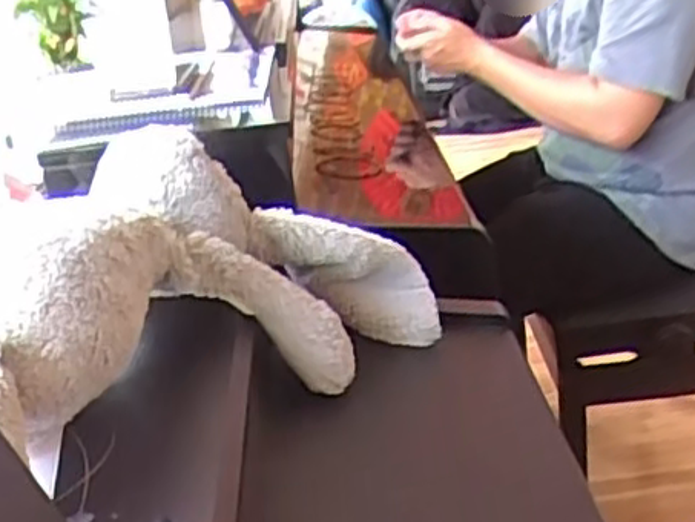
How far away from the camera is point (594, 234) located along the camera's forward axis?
129.8 cm

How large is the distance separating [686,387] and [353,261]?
0.81 metres

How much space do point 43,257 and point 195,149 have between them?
20.3 cm

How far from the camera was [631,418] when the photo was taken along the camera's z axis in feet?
5.80

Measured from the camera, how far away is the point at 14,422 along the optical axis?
0.40 meters

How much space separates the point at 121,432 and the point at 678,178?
0.96 meters

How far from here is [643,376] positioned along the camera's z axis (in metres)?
1.28

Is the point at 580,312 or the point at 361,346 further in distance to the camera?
the point at 580,312

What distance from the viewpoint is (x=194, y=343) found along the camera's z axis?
0.57m

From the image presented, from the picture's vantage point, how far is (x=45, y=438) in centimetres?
45.3

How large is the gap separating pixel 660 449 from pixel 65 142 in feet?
4.33

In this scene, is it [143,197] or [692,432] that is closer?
[143,197]

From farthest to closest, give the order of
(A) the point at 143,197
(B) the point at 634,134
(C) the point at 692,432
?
(C) the point at 692,432 > (B) the point at 634,134 > (A) the point at 143,197

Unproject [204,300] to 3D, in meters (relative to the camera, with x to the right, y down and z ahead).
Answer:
(-0.093, 0.025, 0.579)

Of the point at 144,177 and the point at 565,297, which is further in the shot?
the point at 565,297

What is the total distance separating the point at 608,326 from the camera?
127.8 centimetres

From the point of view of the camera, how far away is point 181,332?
1.894 ft

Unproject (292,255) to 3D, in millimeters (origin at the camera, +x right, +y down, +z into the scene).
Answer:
(-41, -4, 664)

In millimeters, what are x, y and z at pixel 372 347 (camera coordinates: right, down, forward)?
(19, 67, 681)

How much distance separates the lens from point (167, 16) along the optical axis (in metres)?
1.60

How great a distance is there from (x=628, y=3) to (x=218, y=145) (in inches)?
25.68

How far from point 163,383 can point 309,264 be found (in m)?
0.17

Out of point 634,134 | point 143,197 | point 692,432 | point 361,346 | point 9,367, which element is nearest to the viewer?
point 9,367
